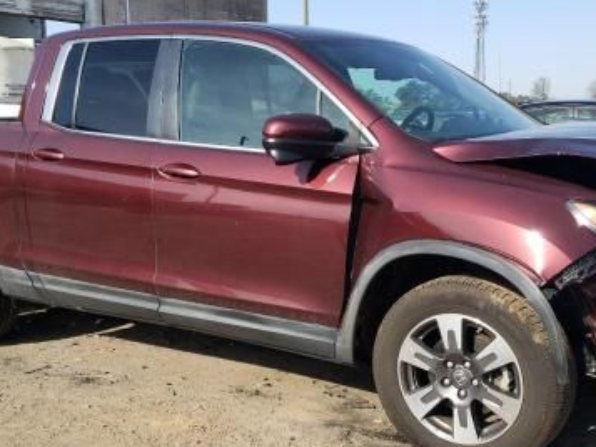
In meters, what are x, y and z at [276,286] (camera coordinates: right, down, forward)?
(-0.10, 0.30, 3.92)

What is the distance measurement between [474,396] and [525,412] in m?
0.22

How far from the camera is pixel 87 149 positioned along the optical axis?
15.0 ft

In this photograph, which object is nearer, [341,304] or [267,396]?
[341,304]

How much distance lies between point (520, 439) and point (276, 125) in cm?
166

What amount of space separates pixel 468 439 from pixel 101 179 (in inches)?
92.7

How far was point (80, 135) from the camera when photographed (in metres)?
4.65

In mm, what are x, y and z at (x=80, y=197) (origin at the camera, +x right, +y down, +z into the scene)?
(-1183, -139, 4569)

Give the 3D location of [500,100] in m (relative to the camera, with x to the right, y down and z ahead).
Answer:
(1.17, -0.71, 4.83)

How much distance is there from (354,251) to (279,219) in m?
0.39

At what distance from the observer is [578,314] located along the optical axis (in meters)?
3.36

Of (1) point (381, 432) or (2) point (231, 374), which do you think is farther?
(2) point (231, 374)

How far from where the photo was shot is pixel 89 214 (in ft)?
14.9

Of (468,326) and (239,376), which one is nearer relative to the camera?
(468,326)

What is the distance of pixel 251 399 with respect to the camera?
4.38m

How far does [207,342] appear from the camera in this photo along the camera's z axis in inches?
212

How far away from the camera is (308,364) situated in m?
4.94

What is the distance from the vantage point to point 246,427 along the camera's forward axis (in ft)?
13.1

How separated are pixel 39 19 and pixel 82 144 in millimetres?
31971

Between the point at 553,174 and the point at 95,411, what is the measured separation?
8.36 feet

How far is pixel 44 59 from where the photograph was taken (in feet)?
16.4
